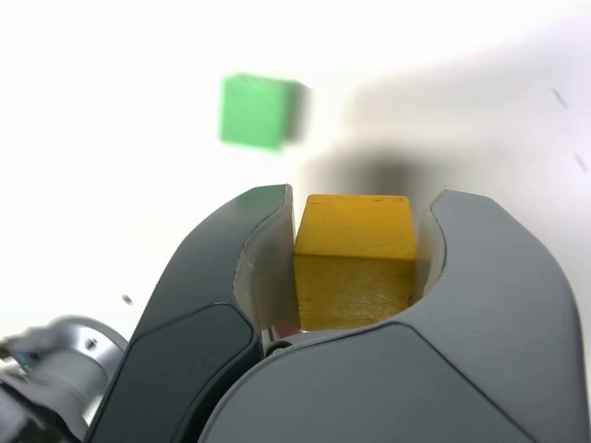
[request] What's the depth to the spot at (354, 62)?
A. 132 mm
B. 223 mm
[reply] B. 223 mm
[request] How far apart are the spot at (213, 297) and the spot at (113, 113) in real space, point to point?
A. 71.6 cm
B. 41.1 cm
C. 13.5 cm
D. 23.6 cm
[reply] D. 23.6 cm
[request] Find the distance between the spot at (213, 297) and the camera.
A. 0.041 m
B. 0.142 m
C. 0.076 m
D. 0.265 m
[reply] C. 0.076 m
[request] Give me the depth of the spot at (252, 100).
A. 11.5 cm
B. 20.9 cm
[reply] B. 20.9 cm
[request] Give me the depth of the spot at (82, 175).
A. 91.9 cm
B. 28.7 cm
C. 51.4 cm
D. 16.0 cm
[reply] B. 28.7 cm
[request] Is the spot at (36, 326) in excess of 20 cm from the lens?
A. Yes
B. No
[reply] A. Yes
